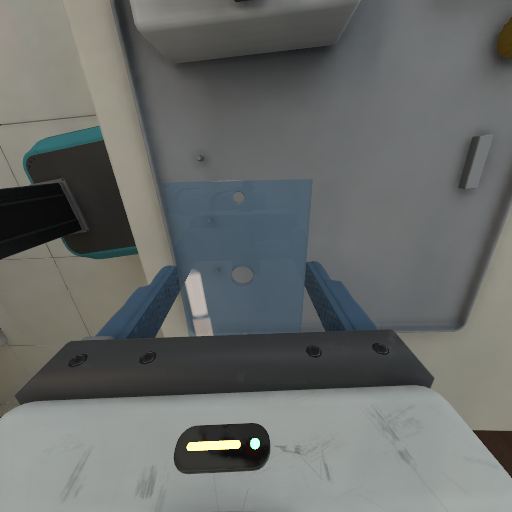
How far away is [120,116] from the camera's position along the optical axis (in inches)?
7.42

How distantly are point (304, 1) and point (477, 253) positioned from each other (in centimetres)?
25.1

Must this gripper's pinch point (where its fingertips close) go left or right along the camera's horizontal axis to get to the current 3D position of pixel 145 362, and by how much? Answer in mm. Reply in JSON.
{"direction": "left", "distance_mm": 22}

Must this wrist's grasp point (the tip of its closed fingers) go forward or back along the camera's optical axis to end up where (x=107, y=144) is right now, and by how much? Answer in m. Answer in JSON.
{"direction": "forward", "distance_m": 0.035}

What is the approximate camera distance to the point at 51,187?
68.0 centimetres

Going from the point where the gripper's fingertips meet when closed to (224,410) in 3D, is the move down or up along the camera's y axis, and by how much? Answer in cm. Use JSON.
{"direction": "down", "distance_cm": 2.2}

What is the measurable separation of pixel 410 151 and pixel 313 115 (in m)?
0.086

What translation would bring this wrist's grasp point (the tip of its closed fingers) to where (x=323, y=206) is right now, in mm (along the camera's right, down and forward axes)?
(73, -60, 42)

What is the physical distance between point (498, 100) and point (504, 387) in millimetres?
343

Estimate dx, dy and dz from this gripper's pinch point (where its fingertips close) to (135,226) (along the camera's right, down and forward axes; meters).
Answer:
(-0.115, -0.045, 0.065)

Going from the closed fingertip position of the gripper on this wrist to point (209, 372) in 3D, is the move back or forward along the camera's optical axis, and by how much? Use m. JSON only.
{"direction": "back", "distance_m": 0.102}

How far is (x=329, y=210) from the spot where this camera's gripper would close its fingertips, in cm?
10.6

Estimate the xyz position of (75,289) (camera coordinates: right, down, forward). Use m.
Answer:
(-1.010, 0.187, 1.230)

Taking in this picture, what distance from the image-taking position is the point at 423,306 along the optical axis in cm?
24.1

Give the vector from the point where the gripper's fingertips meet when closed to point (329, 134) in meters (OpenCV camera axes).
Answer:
(0.071, -0.115, 0.018)

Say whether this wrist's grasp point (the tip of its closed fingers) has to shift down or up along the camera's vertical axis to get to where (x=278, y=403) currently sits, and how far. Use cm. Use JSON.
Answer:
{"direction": "down", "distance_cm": 2.1}

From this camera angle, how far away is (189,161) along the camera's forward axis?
0.196m

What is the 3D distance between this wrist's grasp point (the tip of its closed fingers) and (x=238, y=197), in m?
0.082

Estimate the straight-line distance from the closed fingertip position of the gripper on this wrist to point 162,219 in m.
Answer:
0.116

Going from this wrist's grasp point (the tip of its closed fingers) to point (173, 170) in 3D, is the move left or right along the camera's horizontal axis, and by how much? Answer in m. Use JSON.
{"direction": "left", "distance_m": 0.065}
